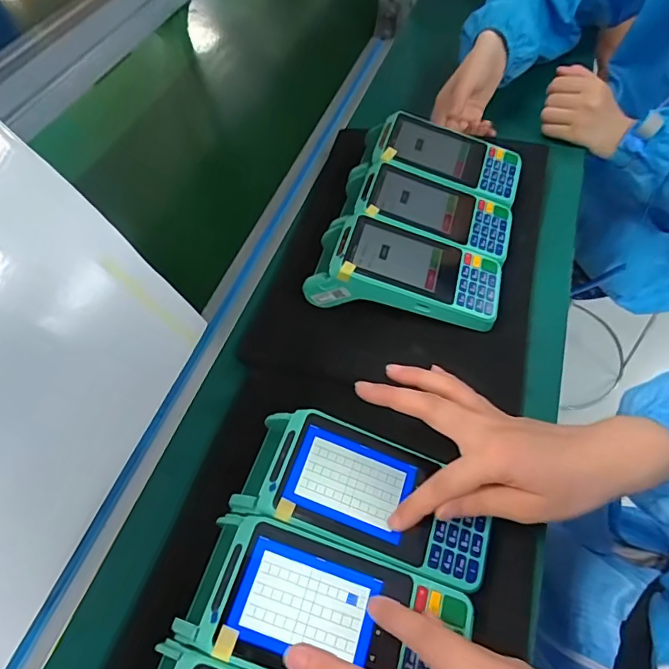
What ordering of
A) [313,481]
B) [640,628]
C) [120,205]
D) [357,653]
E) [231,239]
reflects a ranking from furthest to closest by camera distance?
[231,239] → [120,205] → [640,628] → [313,481] → [357,653]

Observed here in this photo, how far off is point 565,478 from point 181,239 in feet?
4.31

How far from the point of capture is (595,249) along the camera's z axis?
782 millimetres

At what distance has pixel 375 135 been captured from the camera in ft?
1.80

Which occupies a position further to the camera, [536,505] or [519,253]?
[519,253]

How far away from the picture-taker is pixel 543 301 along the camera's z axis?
0.46m

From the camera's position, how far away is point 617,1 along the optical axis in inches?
26.10

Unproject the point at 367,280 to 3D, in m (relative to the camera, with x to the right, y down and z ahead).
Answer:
(0.028, -0.046, 0.419)

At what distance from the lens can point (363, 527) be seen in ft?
1.01

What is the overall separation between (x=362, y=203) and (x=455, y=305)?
0.432 ft

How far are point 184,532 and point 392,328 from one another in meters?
0.26

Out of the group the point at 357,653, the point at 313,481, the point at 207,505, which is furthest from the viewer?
the point at 207,505

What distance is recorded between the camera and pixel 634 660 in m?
0.35

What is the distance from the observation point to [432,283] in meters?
0.42

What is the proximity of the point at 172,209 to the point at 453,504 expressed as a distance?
1.24m

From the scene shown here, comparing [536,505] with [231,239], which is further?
[231,239]

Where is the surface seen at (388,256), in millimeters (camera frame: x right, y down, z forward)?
(48, -68, 432)

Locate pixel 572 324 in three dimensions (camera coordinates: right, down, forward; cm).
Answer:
(64.1, -2.8, 132.1)

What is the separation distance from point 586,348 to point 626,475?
3.675 feet

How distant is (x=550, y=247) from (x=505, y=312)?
0.345ft

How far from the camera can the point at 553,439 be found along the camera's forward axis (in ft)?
0.98

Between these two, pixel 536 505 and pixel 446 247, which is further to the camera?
pixel 446 247

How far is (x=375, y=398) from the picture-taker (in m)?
0.32
